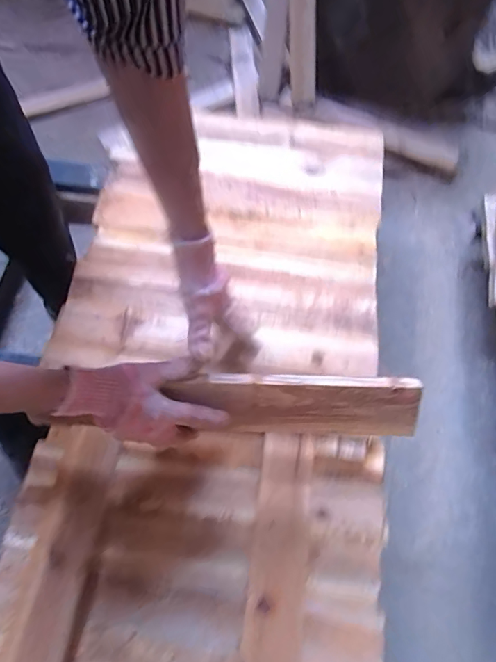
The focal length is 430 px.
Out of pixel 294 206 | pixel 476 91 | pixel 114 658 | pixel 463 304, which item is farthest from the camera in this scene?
pixel 476 91

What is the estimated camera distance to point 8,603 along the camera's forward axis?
541 millimetres

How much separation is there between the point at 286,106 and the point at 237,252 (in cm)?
69.4

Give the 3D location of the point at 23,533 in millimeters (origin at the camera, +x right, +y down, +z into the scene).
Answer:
(-297, 268, 570)

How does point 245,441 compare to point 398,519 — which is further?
point 398,519

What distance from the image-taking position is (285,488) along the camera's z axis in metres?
0.58

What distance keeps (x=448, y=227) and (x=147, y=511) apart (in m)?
0.92

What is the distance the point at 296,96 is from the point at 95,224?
700mm

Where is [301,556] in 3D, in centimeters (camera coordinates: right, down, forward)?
(6.7, 28.6, 54.6)

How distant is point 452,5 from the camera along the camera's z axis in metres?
0.94

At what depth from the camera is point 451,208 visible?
1.07 meters

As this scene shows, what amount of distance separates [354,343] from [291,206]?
0.884 feet

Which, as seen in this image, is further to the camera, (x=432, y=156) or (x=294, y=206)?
(x=432, y=156)

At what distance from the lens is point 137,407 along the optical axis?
1.495 ft

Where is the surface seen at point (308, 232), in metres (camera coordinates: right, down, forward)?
(0.103, -0.167, 0.729)

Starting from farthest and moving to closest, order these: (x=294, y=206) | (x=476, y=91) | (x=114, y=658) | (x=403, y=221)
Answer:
(x=476, y=91) → (x=403, y=221) → (x=294, y=206) → (x=114, y=658)

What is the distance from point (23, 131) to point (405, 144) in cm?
93.9

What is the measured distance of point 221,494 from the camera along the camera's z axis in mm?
601

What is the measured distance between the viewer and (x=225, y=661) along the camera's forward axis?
520 millimetres

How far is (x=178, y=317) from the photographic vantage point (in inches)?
25.69

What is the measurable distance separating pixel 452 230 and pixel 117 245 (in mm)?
788

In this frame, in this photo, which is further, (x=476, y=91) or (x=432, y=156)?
(x=476, y=91)

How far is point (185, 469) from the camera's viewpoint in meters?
0.62
